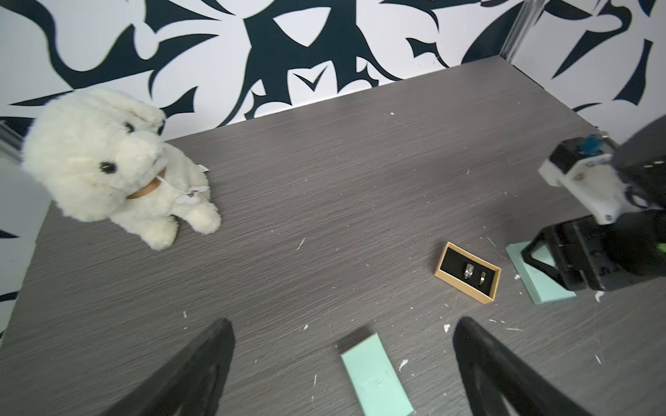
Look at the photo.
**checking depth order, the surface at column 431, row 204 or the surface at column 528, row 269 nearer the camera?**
The surface at column 528, row 269

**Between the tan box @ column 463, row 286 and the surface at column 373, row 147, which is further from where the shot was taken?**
The surface at column 373, row 147

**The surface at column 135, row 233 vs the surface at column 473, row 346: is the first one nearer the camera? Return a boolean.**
False

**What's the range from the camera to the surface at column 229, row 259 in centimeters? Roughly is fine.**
38 centimeters

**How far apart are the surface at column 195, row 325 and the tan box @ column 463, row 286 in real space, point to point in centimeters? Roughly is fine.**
38 centimeters

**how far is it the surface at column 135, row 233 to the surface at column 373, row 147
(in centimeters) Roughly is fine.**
45 centimeters

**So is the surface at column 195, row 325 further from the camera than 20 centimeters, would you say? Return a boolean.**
True

